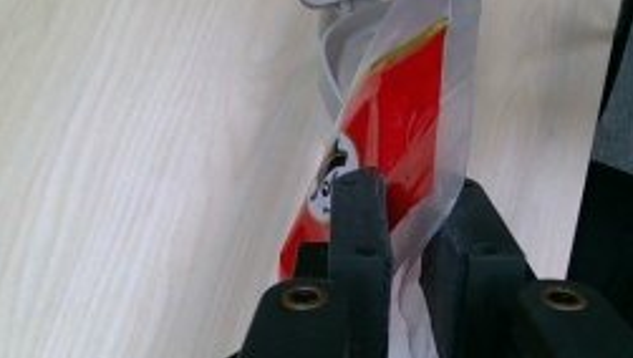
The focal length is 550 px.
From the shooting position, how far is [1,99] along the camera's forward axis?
0.41 metres

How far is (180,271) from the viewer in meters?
0.37

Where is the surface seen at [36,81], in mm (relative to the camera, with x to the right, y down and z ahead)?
(-197, -68, 412)

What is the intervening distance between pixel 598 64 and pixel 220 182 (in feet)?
0.99

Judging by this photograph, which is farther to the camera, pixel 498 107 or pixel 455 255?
pixel 498 107

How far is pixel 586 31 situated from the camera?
0.42 meters

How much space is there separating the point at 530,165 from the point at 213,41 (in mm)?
252

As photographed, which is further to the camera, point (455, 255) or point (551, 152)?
point (551, 152)

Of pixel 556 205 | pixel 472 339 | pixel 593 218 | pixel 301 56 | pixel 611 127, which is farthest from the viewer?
pixel 611 127

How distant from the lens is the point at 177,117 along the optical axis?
0.40 meters

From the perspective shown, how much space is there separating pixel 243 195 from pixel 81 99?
0.14m

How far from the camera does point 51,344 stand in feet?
1.18

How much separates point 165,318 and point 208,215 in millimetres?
74

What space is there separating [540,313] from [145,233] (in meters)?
0.34

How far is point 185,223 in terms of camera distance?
381 mm

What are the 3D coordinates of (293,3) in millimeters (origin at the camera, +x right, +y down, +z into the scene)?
(-16, -133, 431)

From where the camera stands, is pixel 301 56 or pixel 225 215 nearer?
pixel 225 215

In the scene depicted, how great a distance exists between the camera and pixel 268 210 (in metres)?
0.38

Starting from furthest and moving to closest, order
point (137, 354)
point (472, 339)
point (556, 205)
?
point (556, 205) > point (137, 354) > point (472, 339)

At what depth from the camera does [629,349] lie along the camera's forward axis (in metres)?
0.06

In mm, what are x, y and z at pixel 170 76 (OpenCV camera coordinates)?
(-105, -73, 413)

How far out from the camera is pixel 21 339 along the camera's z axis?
1.181 feet

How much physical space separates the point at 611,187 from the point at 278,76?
1.025ft
